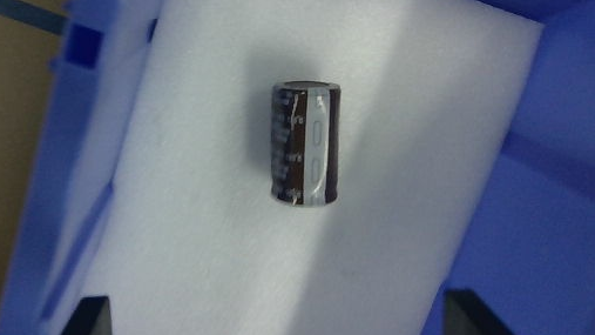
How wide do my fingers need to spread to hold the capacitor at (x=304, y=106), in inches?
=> 1.2 inches
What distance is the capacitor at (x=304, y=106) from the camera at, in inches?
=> 9.8 inches
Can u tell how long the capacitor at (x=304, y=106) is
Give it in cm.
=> 5.9 centimeters
